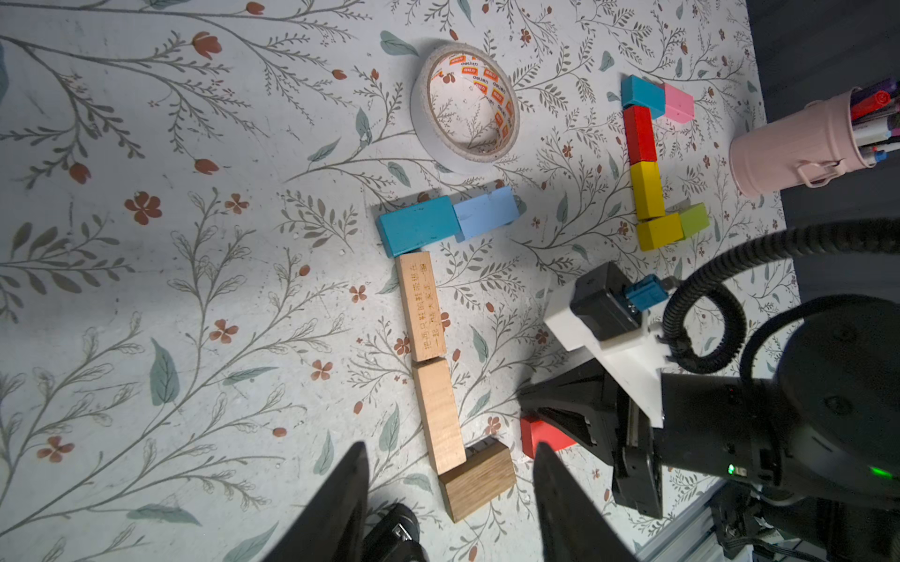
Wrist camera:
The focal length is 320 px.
In the real world, how wide is the inscribed block at column 421, row 306? Tell me briefly.
=> Best guess: 2.6cm.
Could you tell me how far apart the inscribed block at column 421, row 306 and the pen cup at column 788, row 146 really are? Tell me briefly.
=> roughly 52.0cm
Looking at the darker block at column 479, row 479, how wide is it? Tell me briefly.
=> roughly 3.5cm
What depth would a depth sensor at the camera report for the plain block at column 438, row 417? Tell me briefly.
=> Around 23.2cm.
